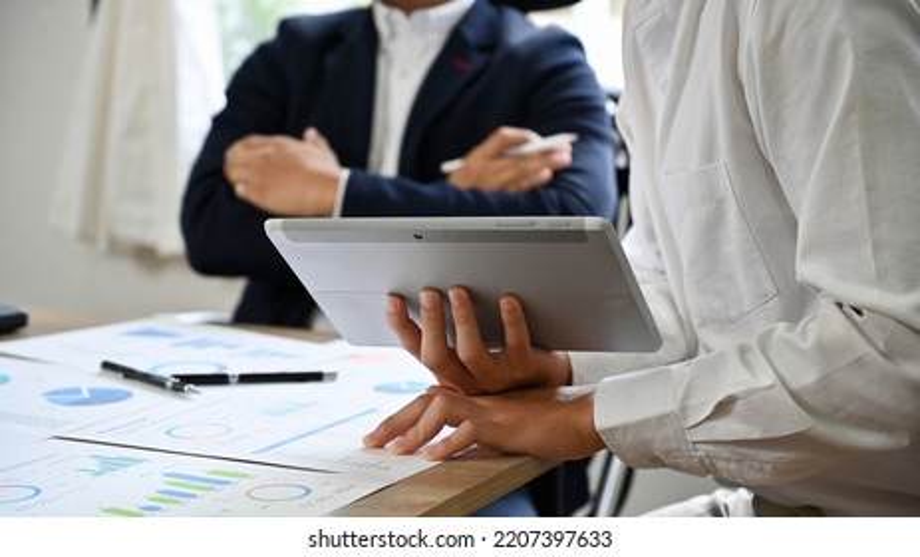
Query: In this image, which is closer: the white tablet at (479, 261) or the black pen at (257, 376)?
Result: The white tablet
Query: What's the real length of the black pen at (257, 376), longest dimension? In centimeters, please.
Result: 13.8 cm
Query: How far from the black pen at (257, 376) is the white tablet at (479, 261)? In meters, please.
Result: 0.312 m
